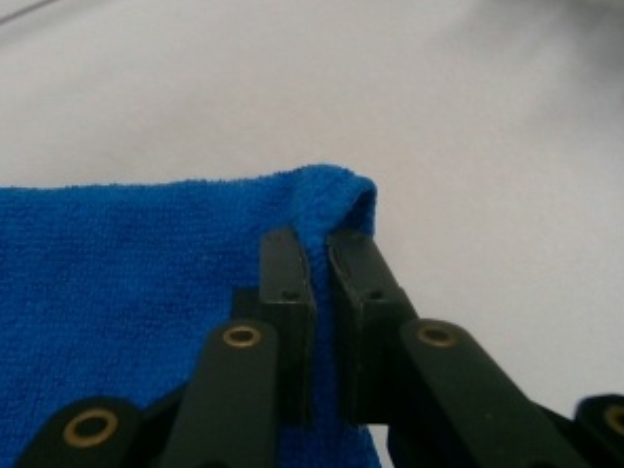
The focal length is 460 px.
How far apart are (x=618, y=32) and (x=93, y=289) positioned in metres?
0.314

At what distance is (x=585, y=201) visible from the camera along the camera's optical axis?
20.0cm

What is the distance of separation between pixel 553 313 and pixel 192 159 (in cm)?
13.9

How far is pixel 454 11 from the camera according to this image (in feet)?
0.846

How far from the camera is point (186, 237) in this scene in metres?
0.102

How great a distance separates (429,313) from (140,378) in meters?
0.097

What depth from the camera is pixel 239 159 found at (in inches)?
6.73

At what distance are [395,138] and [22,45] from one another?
16.0 cm

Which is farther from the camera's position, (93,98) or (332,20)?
(332,20)

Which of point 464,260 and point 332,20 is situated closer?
point 464,260

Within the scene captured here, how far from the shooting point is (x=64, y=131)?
6.26 inches

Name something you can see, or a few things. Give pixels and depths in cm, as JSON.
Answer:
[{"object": "blue cloth", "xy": [30, 291], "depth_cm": 9.2}]

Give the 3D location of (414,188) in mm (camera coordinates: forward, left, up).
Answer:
(183, -39, 18)

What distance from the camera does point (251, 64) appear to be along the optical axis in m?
0.200

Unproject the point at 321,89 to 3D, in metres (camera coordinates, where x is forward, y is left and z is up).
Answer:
(0.201, -0.004, 0.063)

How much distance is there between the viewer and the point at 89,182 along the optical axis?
5.94 inches

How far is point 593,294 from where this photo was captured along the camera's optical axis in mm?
175

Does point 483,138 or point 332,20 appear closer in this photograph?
point 483,138
